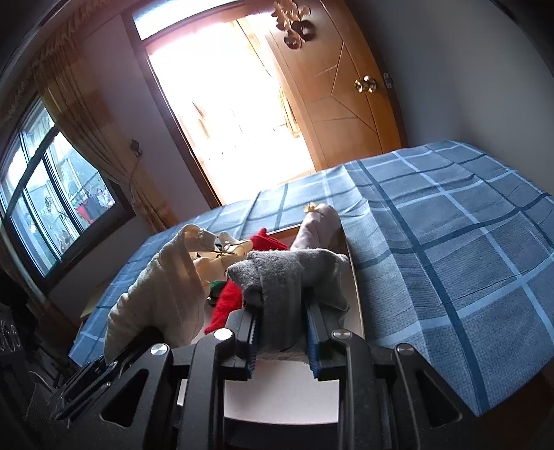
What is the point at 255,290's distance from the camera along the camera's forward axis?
0.108 meters

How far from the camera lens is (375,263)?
0.235 metres

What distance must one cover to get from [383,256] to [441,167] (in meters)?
0.307

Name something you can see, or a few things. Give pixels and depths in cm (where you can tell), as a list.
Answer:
- red roll (229, 301)
- darker grey rolled underwear (287, 277): 11.3 cm
- pinkish roll (315, 225): 24.7 cm

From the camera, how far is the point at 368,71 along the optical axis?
0.527 meters

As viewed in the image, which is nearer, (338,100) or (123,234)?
(338,100)

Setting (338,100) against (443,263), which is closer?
(443,263)

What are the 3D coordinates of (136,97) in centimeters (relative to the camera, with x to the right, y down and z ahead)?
(-87.5, -87.9, 88.9)

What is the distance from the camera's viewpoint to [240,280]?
0.111 m

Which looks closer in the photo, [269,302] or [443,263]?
[269,302]

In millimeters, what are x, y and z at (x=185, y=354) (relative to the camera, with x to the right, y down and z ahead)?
(-37, 47, 71)

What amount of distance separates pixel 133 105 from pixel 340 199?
1368 mm

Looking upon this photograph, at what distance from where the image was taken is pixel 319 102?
3.035ft

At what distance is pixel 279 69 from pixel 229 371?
4.845 ft

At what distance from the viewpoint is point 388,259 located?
0.228 m

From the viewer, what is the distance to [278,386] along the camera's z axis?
163 millimetres

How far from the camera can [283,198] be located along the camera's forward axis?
0.502m

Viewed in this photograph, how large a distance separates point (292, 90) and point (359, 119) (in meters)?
0.578
